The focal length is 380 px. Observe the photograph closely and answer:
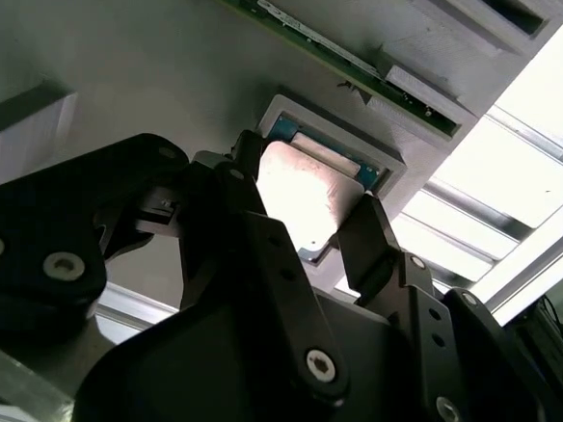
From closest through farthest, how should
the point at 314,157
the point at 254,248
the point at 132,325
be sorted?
1. the point at 254,248
2. the point at 314,157
3. the point at 132,325

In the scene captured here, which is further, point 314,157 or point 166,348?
point 314,157

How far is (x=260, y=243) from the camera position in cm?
8.6

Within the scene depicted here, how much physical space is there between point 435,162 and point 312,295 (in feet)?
0.34

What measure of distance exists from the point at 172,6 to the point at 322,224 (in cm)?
9.9

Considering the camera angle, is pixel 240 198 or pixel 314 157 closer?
pixel 240 198

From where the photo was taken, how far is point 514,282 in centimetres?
20.1

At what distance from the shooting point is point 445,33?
0.428ft

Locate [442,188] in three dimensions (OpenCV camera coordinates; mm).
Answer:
(72, -10, 172)

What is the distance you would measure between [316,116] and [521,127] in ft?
0.29

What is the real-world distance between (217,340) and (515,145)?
0.15m

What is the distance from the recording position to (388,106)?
0.12 m

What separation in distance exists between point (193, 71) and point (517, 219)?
0.526ft

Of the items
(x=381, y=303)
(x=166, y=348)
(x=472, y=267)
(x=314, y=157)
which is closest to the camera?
(x=166, y=348)

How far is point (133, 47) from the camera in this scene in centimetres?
13.7

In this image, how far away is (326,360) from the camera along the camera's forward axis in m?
0.07

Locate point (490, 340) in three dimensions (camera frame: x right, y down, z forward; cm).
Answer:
(5.3, 3.3, 9.7)

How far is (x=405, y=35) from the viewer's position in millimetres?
132

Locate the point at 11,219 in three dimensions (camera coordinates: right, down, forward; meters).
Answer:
(-0.049, 0.001, 0.068)

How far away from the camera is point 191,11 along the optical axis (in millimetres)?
130

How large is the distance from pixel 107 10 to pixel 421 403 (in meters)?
0.15

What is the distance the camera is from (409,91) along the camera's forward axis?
11.9 centimetres
